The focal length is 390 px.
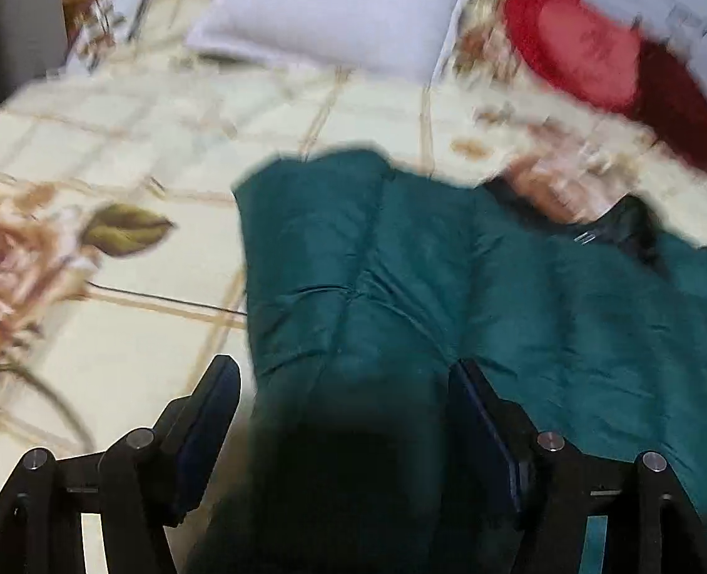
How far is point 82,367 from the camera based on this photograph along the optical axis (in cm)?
16.2

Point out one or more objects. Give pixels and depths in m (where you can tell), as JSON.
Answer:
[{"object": "dark teal padded jacket", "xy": [566, 301]}, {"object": "red round cushion", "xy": [579, 44], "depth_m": 0.654}, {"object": "cream floral sheet", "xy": [97, 144], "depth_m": 0.296}]

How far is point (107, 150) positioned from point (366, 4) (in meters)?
0.417

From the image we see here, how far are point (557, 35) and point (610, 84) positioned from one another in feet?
0.563

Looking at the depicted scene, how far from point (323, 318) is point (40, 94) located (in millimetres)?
525

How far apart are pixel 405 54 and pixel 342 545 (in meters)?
0.576

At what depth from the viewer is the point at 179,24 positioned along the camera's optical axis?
518mm

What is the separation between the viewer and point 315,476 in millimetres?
95

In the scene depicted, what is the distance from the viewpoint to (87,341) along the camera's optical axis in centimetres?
17.2

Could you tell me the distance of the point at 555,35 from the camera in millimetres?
661

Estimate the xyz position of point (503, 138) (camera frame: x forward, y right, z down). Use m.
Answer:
(0.385, 0.169, -0.164)

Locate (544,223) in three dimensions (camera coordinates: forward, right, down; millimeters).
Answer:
(238, 131, -42)

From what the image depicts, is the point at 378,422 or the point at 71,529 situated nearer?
the point at 71,529

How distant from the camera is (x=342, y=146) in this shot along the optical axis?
32.6 cm

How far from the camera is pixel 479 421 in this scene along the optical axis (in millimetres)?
88

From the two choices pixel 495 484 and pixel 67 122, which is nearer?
pixel 495 484

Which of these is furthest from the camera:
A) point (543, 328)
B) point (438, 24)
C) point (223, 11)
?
point (438, 24)

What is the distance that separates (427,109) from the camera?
410mm
